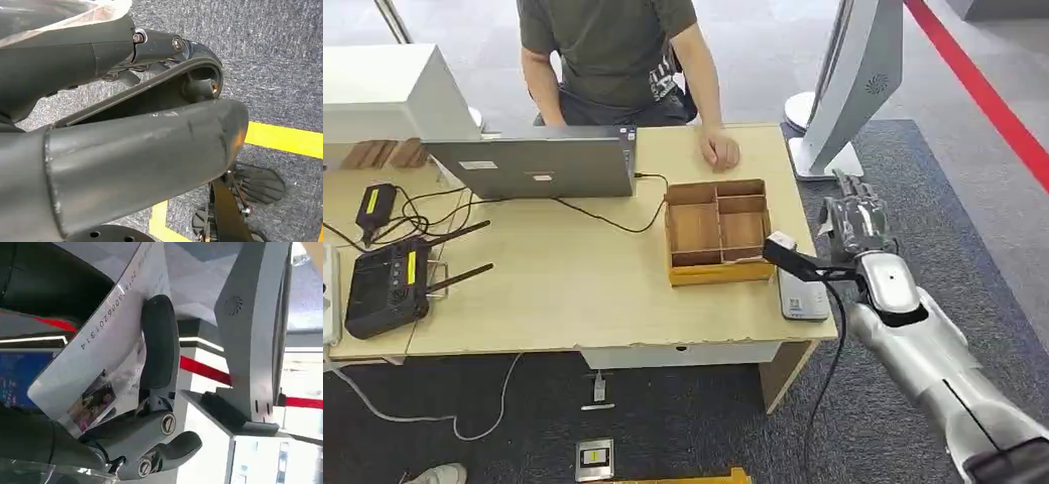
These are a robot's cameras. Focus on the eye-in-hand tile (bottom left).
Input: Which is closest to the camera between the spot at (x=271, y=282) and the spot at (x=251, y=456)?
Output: The spot at (x=271, y=282)
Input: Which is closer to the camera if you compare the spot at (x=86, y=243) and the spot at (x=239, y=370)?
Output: The spot at (x=239, y=370)
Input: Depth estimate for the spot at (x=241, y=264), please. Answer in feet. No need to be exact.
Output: 4 feet
